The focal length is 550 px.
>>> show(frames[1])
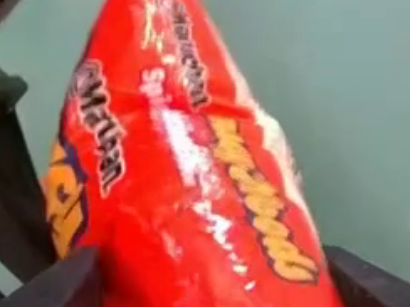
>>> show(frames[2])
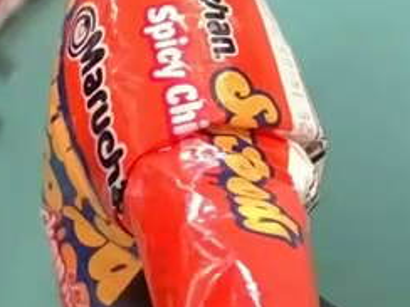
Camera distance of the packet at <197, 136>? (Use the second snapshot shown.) roughly 7.8 cm
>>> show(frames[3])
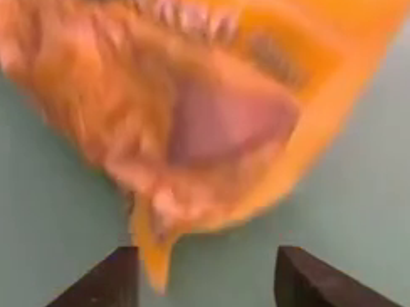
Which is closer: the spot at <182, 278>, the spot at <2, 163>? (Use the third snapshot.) the spot at <182, 278>
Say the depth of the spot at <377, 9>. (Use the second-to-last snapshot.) roughly 20.9 cm
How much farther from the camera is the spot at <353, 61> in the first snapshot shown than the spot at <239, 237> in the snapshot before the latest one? 11.2 cm
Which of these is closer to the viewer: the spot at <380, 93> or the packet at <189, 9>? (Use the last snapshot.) the packet at <189, 9>
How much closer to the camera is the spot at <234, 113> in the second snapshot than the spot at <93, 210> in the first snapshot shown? 3.2 cm
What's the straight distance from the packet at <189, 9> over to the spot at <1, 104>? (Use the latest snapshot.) roughly 10.9 cm
